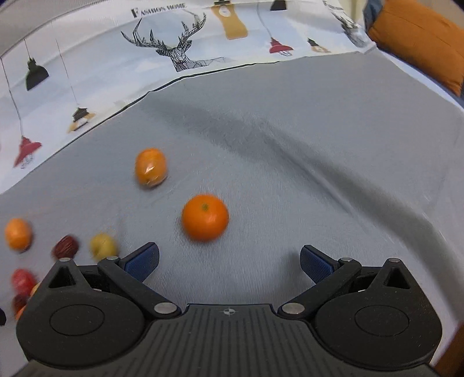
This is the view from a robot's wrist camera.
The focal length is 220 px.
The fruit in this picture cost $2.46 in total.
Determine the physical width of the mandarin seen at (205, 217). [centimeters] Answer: 3.6 cm
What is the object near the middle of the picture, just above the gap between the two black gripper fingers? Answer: A small round orange object, like a mandarin
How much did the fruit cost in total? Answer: The fruit cost $2.46 in total.
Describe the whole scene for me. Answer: A black two-fingered gripper reaches in from the bottom over grey fabric. Several small round items in orange, dark red and yellowish colours lie on the fabric, mostly toward the left. Behind them is a strip of white fabric with printed designs.
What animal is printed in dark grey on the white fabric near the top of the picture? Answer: It is a deer's head with large antlers.
